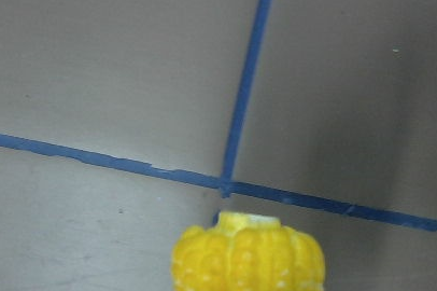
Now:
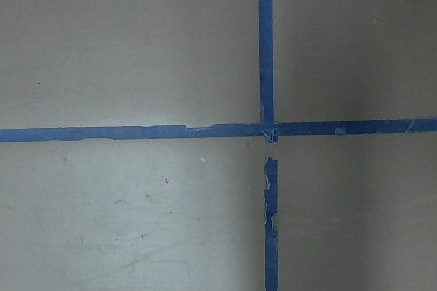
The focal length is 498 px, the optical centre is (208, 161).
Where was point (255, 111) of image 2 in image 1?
[216, 166]
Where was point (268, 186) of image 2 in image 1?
hidden
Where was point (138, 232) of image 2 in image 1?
[83, 253]
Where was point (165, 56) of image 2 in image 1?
[146, 99]
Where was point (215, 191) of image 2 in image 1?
[164, 230]
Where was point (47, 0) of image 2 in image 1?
[54, 26]
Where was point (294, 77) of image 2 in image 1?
[256, 143]
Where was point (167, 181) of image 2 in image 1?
[121, 211]
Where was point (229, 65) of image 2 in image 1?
[202, 120]
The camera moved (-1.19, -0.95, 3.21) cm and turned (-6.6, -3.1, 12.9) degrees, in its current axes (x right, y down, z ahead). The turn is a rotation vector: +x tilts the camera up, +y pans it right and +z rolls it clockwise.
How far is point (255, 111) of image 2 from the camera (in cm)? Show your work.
In image 1: (216, 166)
Lens distortion: small
Corrected for the turn = (216, 166) rotated by (6.6, 3.1, -12.9) degrees = (237, 104)
Shift in x = 237 − 255 = -18 px
Pixels from centre = 237 − 208 = 29 px
Depth = (focal length × move right − pixels from centre × move ahead) / shift = (498 × (-1.19) − 29 × 3.21) / (-18) = (-592.62 − 93.09) / (-18) = -685.71 / (-18) = 38.1 cm
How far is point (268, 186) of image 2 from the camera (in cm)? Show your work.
In image 1: hidden, so can't triangulate
Estimated depth ≈ 38.5 cm
